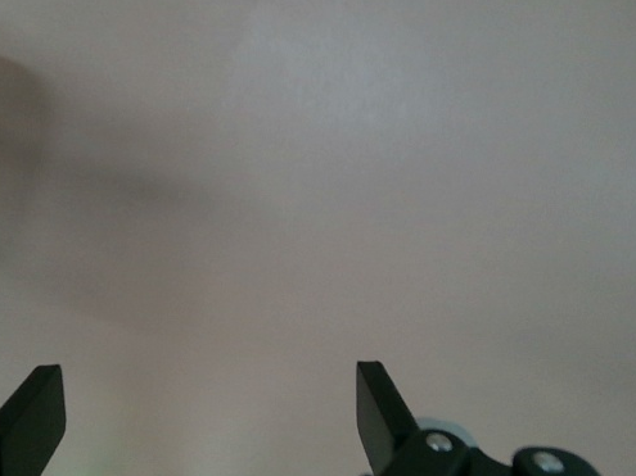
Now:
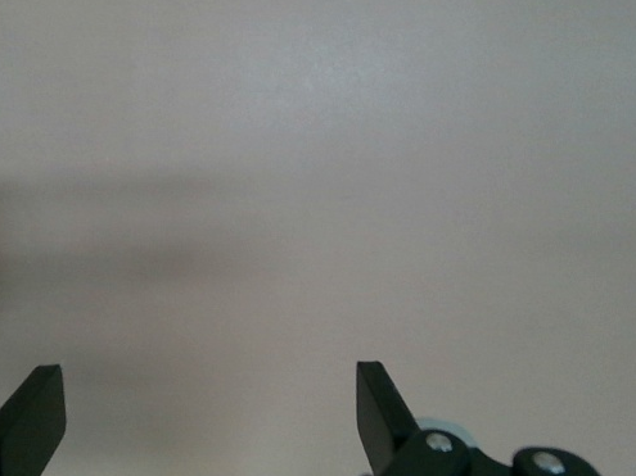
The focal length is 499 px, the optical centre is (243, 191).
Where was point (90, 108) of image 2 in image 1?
[189, 52]
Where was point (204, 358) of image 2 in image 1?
[205, 324]
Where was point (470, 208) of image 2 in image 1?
[497, 274]
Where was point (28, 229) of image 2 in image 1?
[84, 146]
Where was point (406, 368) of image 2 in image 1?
hidden
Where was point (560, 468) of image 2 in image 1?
on the gripper
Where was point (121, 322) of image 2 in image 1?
[140, 265]
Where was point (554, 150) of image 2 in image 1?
[590, 249]
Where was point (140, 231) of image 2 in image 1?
[192, 187]
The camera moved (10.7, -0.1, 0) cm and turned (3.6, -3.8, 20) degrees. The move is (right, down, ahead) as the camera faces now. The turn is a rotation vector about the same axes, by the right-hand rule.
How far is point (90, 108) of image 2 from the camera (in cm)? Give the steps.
Match in image 1: (189, 52)
Lens distortion: small
Without the rotation = (189, 52) rotated by (-3.6, 3.8, -20) degrees = (184, 106)
Disparity in x = 184 − 90 = 94 px
Pixels from centre = 184 − 243 = -59 px
Depth = (focal length × move right − pixels from centre × move ahead) ÷ disparity = (499 × 10.7 − (-59) × 0) ÷ 94 = (5339.3 − 0) ÷ 94 = 5339.3 ÷ 94 = 56.8 cm
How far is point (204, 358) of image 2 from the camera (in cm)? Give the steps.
Match in image 1: (205, 324)
Lens distortion: small
Without the rotation = (205, 324) rotated by (-3.6, 3.8, -20) degrees = (291, 357)
Disparity in x = 291 − 204 = 87 px
Pixels from centre = 291 − 243 = 48 px
Depth = (focal length × move right − pixels from centre × move ahead) ÷ disparity = (499 × 10.7 − 48 × 0) ÷ 87 = (5339.3 − 0) ÷ 87 = 5339.3 ÷ 87 = 61.4 cm
